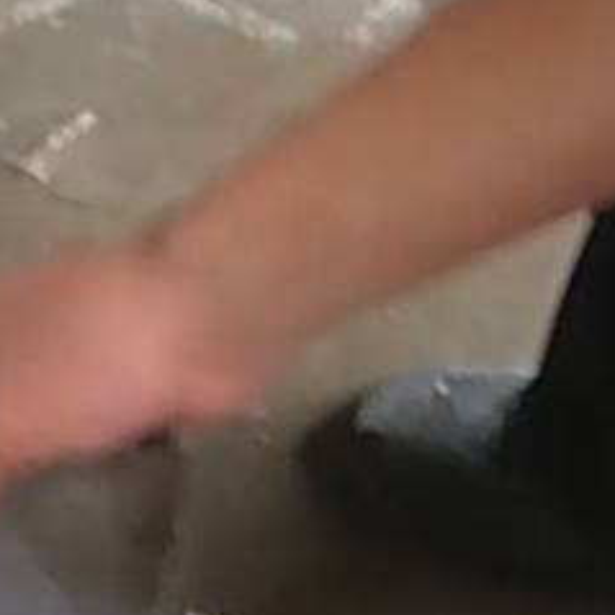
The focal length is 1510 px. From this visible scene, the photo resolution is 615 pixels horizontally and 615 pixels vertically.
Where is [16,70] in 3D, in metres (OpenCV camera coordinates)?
(-0.197, -0.161, 1.037)

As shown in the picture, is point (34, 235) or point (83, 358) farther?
point (34, 235)

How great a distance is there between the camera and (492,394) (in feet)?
2.831

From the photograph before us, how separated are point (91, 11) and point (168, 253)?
27.77 inches

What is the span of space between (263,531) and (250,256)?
1.747 ft

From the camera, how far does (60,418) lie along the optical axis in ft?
1.342

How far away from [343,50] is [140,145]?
6.29 inches

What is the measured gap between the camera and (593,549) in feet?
2.597

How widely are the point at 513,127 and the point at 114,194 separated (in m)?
0.649

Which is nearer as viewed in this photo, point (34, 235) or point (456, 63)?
point (456, 63)

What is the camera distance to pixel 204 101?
102.3cm

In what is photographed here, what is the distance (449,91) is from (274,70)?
685mm

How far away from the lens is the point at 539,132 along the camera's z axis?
37.0 centimetres

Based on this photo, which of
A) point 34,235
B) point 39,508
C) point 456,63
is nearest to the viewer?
point 456,63

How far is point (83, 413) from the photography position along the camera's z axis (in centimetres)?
41.0

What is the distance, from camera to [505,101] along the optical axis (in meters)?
0.366

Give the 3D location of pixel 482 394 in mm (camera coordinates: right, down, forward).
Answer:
(100, 50, 861)

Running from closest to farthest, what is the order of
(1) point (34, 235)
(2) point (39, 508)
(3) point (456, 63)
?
(3) point (456, 63), (2) point (39, 508), (1) point (34, 235)

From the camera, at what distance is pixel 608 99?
365mm

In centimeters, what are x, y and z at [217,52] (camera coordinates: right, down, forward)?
(-6.2, -17.5, 104.8)

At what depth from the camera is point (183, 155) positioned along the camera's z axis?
990mm

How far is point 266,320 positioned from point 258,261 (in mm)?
20
